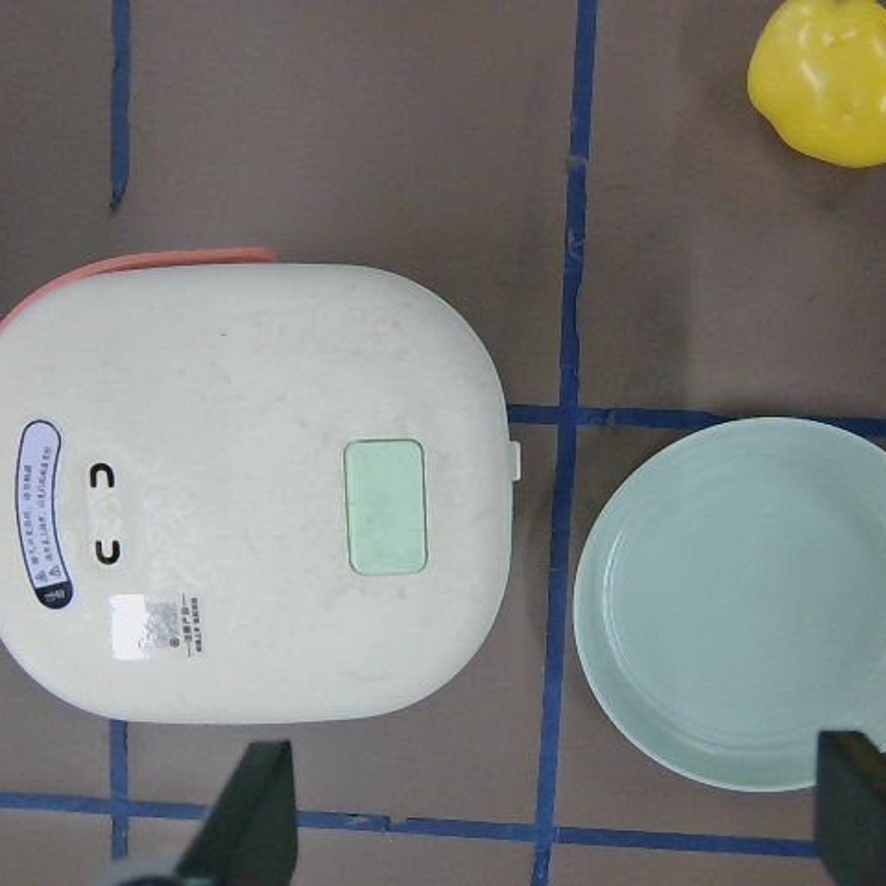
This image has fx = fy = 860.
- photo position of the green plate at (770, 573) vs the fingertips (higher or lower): higher
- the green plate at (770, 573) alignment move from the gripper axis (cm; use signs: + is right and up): 13.9, -4.4
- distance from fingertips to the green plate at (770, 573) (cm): 32.8
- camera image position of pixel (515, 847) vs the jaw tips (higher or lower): lower
